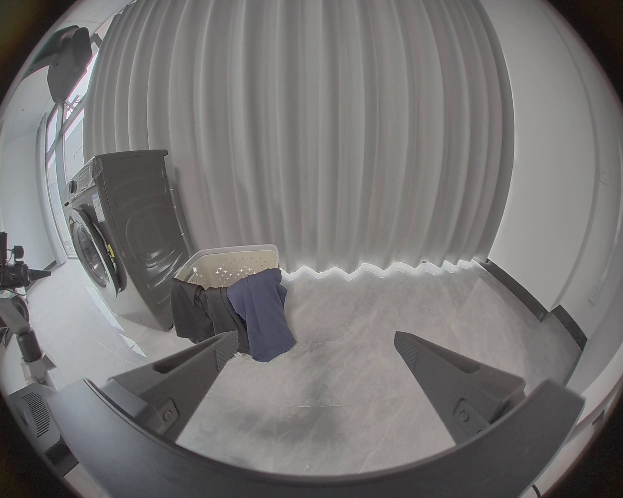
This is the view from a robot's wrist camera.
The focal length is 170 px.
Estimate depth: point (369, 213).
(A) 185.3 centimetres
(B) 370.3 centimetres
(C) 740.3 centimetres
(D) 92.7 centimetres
(D)
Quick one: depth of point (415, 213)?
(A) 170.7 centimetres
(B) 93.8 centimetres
(B)
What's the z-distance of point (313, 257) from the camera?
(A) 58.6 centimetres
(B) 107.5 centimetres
(B)
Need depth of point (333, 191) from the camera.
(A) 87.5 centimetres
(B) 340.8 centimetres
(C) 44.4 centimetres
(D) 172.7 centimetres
(A)
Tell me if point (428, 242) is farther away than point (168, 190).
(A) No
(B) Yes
(B)
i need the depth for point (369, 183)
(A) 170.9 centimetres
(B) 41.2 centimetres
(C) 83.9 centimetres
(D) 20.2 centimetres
(C)
